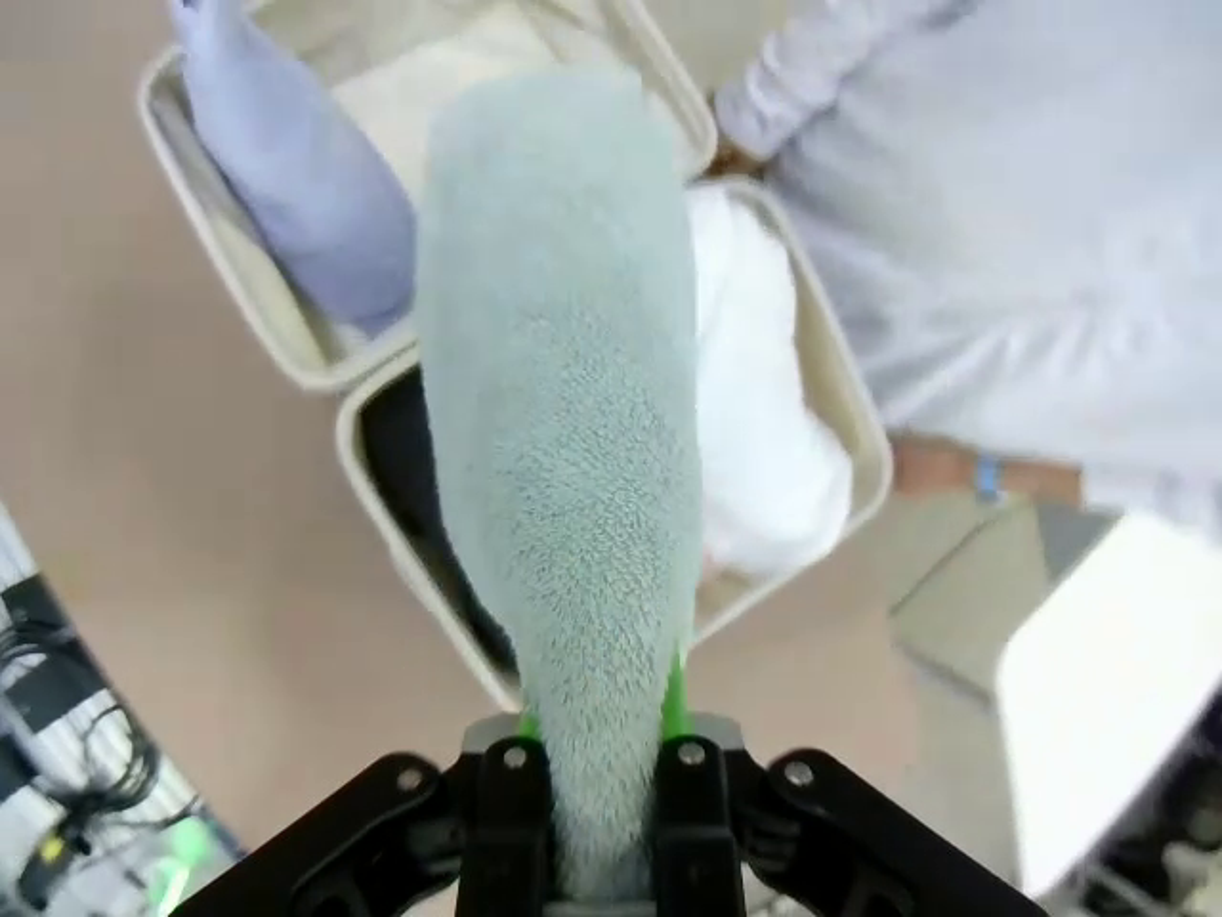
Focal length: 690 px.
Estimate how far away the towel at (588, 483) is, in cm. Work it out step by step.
Actual size ≈ 5.0 cm
Endpoints: (440, 489), (698, 480)
Size in pixels = √((698 − 440)² + (489 − 480)²) = 258 px
Distance = focal length × actual size ÷ size in pixels = 690 × 5.0 ÷ 258 = 13.4 cm
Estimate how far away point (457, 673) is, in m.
0.503
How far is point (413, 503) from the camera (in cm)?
39.5
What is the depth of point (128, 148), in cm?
37.3
